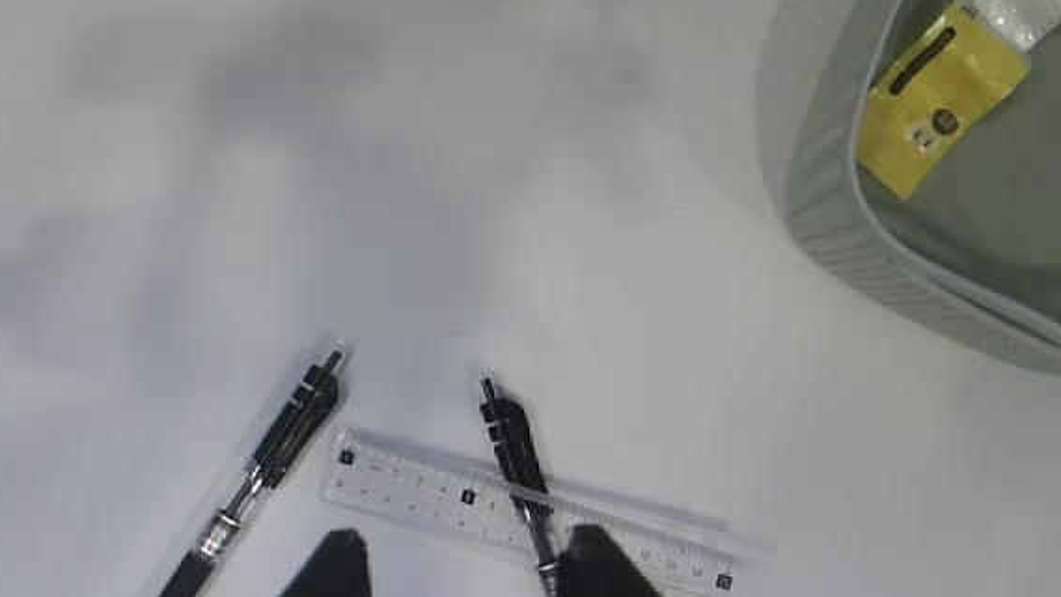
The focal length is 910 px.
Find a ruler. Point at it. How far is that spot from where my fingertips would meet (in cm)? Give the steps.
Where the fingertips would meet: at (459, 553), depth ~ 12.1 cm
Ruler: at (420, 489), depth ~ 35.6 cm
Ahead = object depth - fingertip depth = 35.6 - 12.1 = 23.5 cm
Right of the fingertips ~ -1.7 cm
Down from the fingertips ~ 2.4 cm
Total distance = sqrt(ahead**2 + right**2 + down**2) = sqrt(23.5**2 + (-1.7)**2 + 2.4**2) = 23.7 cm
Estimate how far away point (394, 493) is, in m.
0.36
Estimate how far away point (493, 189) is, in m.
0.36
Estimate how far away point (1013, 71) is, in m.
0.34
